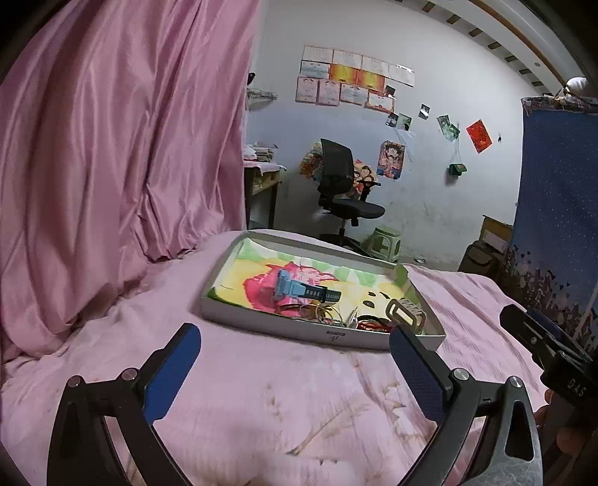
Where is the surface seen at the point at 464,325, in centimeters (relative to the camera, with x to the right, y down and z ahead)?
(33.4, 12.8, 35.1)

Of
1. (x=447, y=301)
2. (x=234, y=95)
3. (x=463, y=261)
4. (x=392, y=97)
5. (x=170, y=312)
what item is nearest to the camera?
(x=170, y=312)

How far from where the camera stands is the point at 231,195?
962mm

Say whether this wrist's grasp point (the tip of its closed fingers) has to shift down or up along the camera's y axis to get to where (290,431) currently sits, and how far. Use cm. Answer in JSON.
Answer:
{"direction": "down", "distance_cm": 10.4}

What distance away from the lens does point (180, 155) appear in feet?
2.52

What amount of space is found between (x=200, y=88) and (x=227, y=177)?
1.574 feet

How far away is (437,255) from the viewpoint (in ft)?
7.38

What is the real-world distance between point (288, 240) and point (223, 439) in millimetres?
401

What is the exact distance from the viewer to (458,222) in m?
2.09

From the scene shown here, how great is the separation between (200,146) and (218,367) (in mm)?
953

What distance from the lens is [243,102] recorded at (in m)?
0.92

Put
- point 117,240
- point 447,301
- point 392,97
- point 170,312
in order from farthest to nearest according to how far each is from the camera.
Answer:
point 392,97 → point 447,301 → point 117,240 → point 170,312

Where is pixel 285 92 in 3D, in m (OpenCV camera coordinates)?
(-0.092, -1.579, 1.751)

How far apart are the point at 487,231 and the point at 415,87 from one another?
1.58 metres

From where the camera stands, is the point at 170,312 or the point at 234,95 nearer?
the point at 170,312

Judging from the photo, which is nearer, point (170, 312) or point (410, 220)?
point (170, 312)

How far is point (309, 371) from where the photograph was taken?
0.22 meters

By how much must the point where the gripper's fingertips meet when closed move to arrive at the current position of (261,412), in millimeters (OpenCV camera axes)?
(-28, 93, 31)

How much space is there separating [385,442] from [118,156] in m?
0.68

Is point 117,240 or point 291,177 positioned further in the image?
point 291,177

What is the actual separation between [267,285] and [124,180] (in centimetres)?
43.9

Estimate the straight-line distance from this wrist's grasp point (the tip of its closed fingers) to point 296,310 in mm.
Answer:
193

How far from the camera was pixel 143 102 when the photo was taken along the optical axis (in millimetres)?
372

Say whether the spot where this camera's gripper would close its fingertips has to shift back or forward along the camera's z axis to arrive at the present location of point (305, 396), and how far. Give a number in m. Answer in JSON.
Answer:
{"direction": "forward", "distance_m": 0.059}

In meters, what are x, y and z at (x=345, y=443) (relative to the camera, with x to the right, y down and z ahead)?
(0.043, 0.156, 0.146)

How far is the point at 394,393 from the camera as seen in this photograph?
0.21 m

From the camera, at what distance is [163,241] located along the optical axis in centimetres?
64.4
